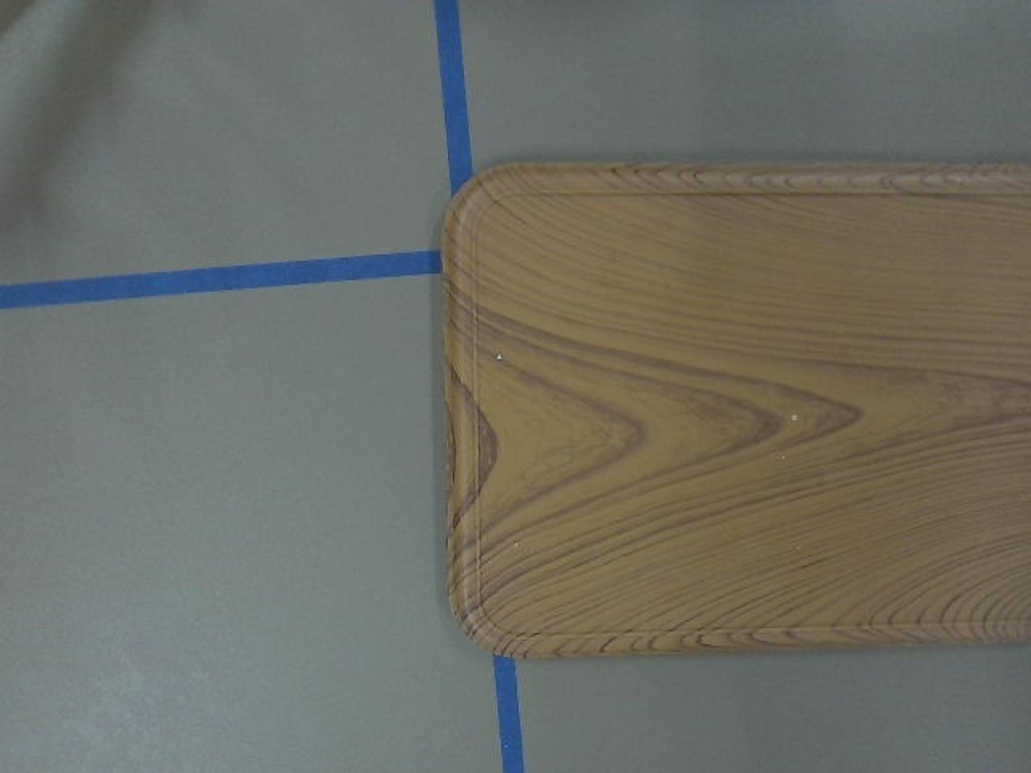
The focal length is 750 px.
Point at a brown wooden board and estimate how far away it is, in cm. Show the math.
Location: (738, 385)
Edges: (737, 168), (737, 648)
Apparent size = 648 − 168 = 480 px
True size ≈ 21.1 cm
Distance = focal length × true size ÷ apparent size = 750 × 21.1 ÷ 480 = 33.0 cm
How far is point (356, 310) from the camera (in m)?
0.324
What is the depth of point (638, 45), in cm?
31.9
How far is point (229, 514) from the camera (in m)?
0.328
